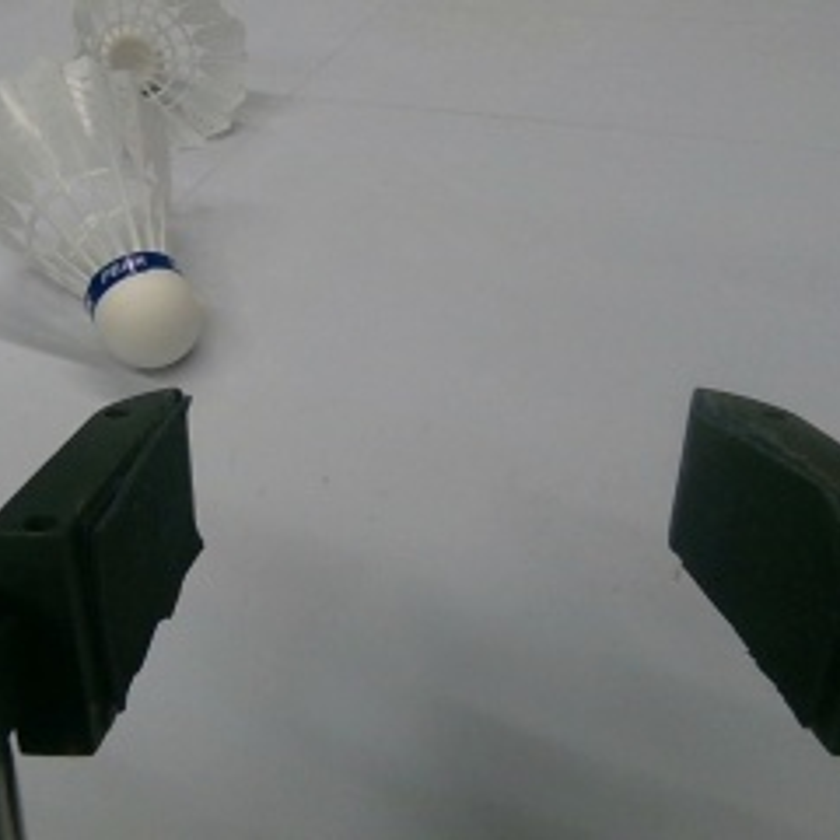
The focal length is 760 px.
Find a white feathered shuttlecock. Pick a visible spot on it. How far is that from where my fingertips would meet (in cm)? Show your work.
Where the fingertips would meet: pixel (433, 464), depth ≈ 11.2 cm
White feathered shuttlecock: pixel (57, 155), depth ≈ 19.2 cm
Forward = object depth - fingertip depth = 19.2 - 11.2 = 8.0 cm
Right of the fingertips ≈ -8.9 cm
Down from the fingertips ≈ -7.3 cm
Distance = √(forward² + right² + down²) = √(8.0² + (-8.9)² + (-7.3)²) = 14.0 cm
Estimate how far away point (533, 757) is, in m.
0.123
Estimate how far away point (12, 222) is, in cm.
19.8
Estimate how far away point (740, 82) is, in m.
0.284
